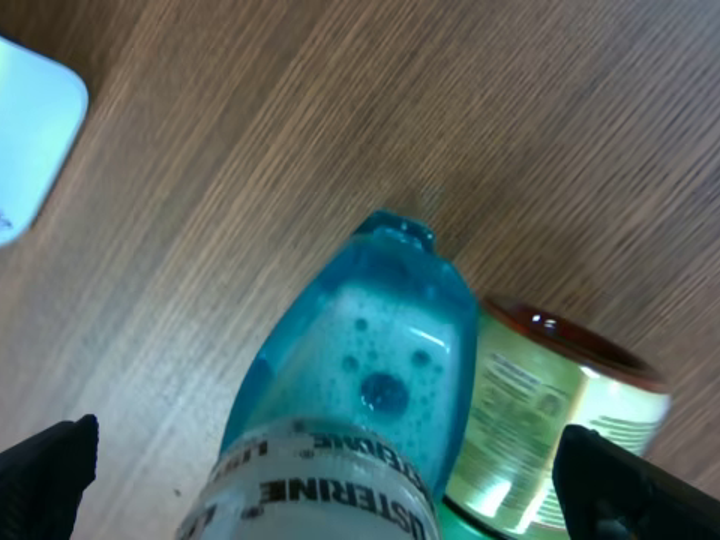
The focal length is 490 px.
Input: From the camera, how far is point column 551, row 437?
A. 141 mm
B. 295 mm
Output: A.
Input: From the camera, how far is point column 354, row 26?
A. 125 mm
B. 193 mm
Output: B.
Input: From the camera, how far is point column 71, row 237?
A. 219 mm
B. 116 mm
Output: A.
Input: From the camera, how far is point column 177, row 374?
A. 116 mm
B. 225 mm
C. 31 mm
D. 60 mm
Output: B.
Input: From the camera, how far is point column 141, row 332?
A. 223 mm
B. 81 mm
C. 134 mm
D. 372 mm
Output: A.
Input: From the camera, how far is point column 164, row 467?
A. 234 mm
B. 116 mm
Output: A.
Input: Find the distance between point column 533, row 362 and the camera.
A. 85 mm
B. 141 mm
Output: B.
